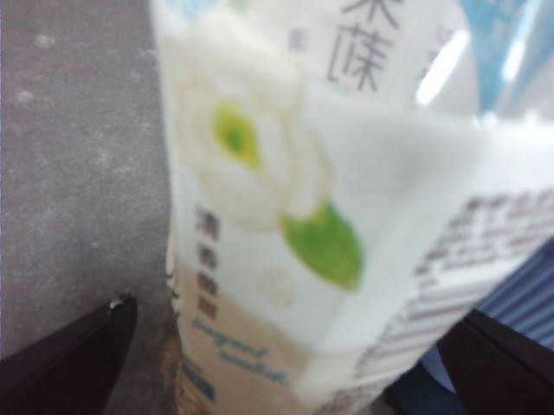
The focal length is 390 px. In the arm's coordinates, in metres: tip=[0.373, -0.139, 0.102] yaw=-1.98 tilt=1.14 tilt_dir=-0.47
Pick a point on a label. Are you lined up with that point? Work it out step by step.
Label: at (346, 217)
Where the gripper would land if it went straight down: (286, 302)
Error right in the picture ≈ 0.005 m
Error up in the picture ≈ -0.010 m (as if seen from straight overhead; perspective puts the point's pixel above the landing spot)
Picture right, in the arm's axes = (cos(yaw), sin(yaw)) = (cos(-1.98), sin(-1.98)) = (-0.398, -0.917)
Picture up, in the arm's axes = (-sin(yaw), cos(yaw)) = (0.917, -0.398)
Move = error right · picture right + error up · picture up = 0.005 · (-0.398, -0.917) + (-0.010) · (0.917, -0.398) = (-0.011, -0.001) m
Goal = tip + move = (0.373, -0.139) + (-0.011, -0.001) = (0.362, -0.140) m
Distance to move = √((-0.011)² + (-0.001)²) = 0.011 m
Lined up (within 0.02 m)? 0.011 < 0.02, so yes
